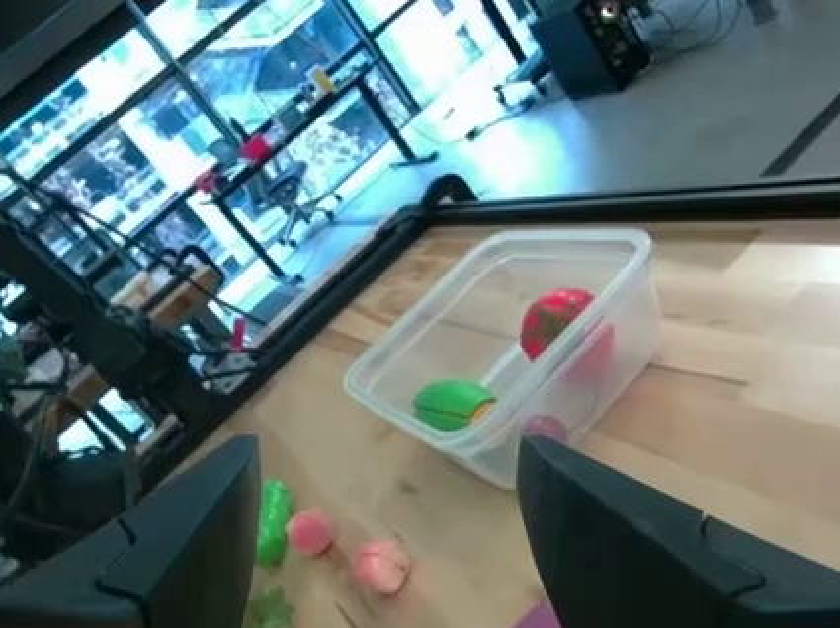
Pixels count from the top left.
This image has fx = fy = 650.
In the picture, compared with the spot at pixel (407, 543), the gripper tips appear higher.
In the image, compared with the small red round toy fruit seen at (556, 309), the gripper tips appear lower.
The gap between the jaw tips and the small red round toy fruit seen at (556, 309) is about 295 mm.
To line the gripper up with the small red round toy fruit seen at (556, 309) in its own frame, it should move 113 mm right and 53 mm down.
